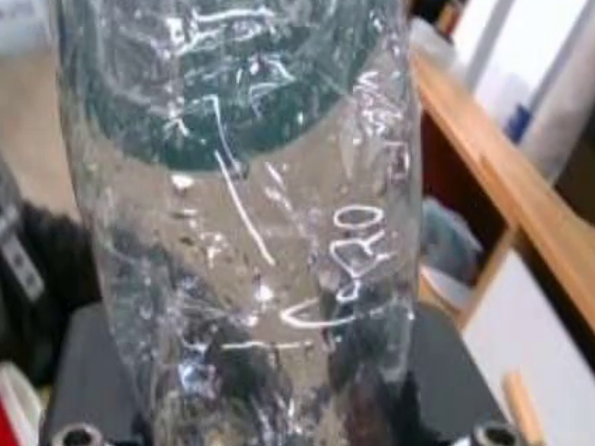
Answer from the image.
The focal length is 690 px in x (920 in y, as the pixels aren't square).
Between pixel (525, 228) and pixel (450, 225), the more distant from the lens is pixel (450, 225).
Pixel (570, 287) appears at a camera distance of 1.007 metres.
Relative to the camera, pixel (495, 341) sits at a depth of 1.121 metres.
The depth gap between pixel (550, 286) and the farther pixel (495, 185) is 0.202 metres.
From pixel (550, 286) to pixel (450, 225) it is 0.454 metres.
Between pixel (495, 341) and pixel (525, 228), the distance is 0.145 metres.
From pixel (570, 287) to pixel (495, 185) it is 0.296 metres.
